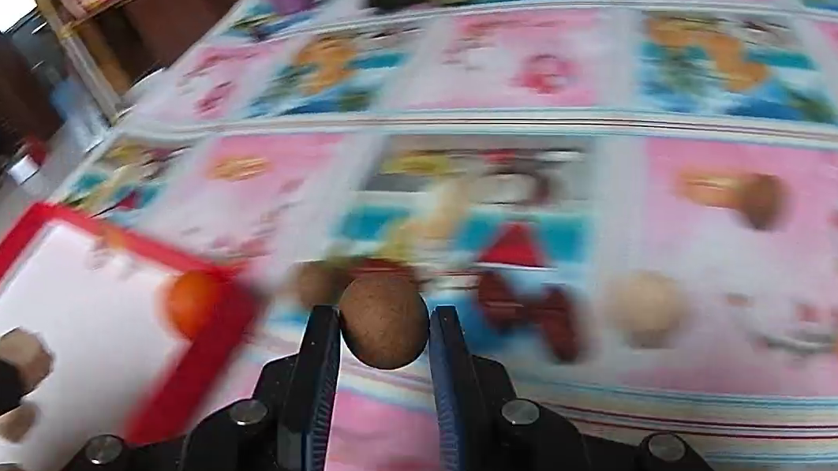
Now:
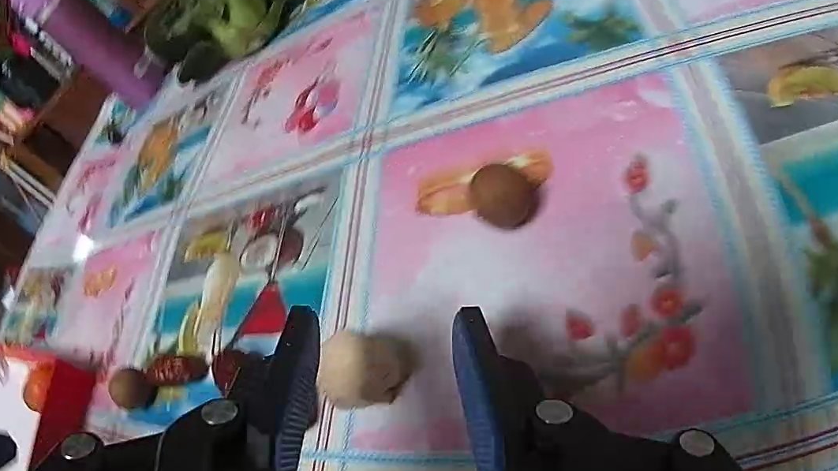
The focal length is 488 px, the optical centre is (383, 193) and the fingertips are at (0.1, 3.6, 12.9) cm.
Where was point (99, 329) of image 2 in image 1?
[234, 215]
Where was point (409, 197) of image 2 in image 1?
[670, 181]
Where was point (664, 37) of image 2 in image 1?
out of view
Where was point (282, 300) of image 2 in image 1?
[542, 236]
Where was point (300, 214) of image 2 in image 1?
[550, 164]
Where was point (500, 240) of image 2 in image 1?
[751, 236]
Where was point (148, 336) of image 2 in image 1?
[332, 237]
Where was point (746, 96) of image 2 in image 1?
out of view
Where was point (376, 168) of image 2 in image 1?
[633, 148]
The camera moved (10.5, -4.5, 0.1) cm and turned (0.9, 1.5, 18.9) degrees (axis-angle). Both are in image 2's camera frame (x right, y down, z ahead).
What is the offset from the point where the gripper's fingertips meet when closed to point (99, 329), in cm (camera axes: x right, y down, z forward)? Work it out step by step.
Match in image 1: (234, 215)
Lens distortion: too large to triangulate
Depth ~ 27.6 cm
Right of the camera ~ -19.0 cm
Down from the camera ~ 9.1 cm
From the fingertips = (right, down, depth) - fingertips = (-19.0, 9.1, 27.6) - (0.1, 3.6, 12.9) = (-19.1, 5.5, 14.7) cm
Between the fingers? no
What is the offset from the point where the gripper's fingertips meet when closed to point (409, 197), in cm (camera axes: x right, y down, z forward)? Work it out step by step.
Match in image 1: (670, 181)
Lens distortion: too large to triangulate
Depth ~ 19.5 cm
Right of the camera = (x - centre x) * depth / focal length = (409 - 383) * 19.5 / 488 = 1.0 cm
Down from the camera = (y - centre y) * depth / focal length = (197 - 193) * 19.5 / 488 = 0.2 cm
From the fingertips = (right, down, depth) - fingertips = (1.0, 0.2, 19.5) - (0.1, 3.6, 12.9) = (0.9, -3.4, 6.6) cm
Between the fingers? no
